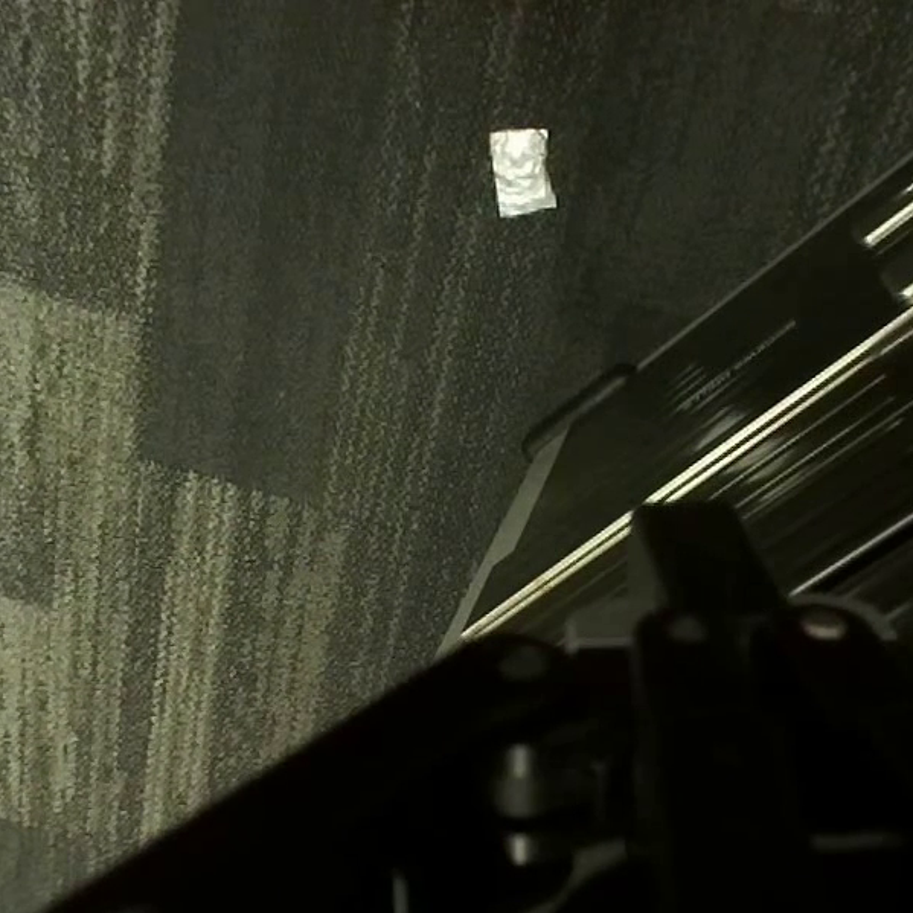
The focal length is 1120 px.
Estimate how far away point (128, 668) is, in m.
1.14
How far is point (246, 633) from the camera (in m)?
1.09
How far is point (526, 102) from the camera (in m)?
0.87
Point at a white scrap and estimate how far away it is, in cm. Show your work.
Pixel: (526, 195)
Edges: (516, 129), (528, 212)
Apparent size = sqrt((528 - 516)^2 + (212 - 129)^2) = 84 px
Actual size: about 6.4 cm
Distance from the camera = focal length * actual size / apparent size = 1120 * 6.4 / 84 = 85.3 cm
